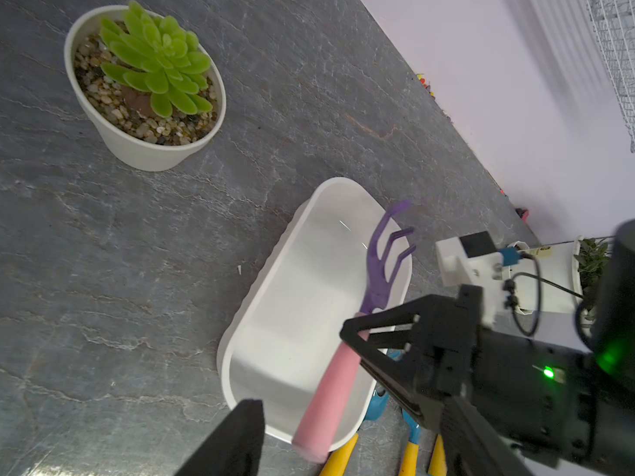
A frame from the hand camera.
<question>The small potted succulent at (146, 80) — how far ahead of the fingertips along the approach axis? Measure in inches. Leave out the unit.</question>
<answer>5.3</answer>
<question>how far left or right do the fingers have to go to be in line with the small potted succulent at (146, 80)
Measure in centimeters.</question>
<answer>left 11.9</answer>
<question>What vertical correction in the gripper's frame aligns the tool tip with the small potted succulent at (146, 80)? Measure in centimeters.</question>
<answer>up 9.3</answer>
